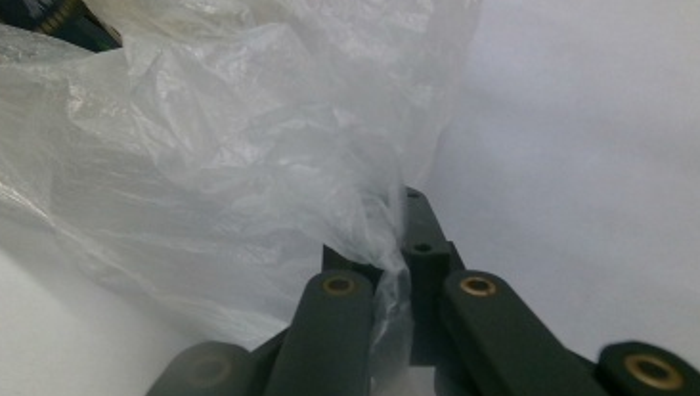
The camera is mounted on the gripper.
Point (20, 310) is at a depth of 0.155m.
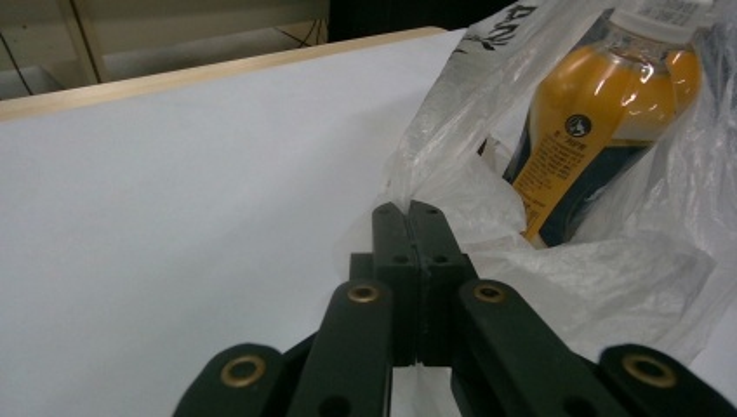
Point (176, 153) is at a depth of 0.281m.
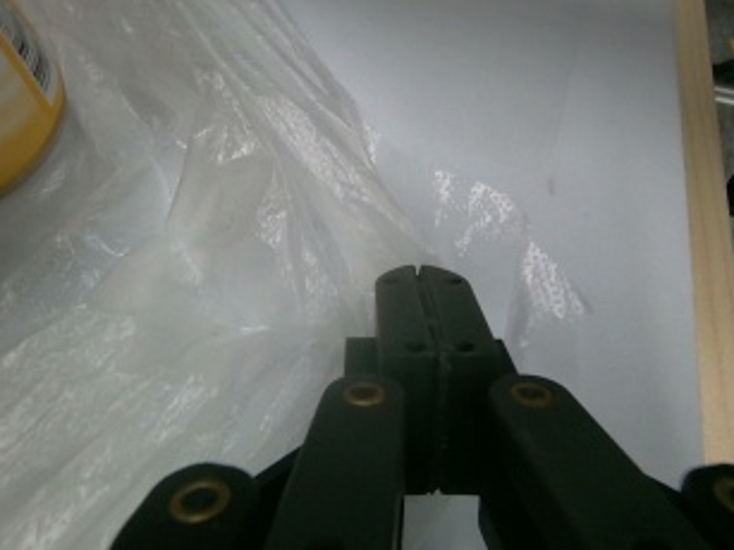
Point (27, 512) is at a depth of 0.094m.
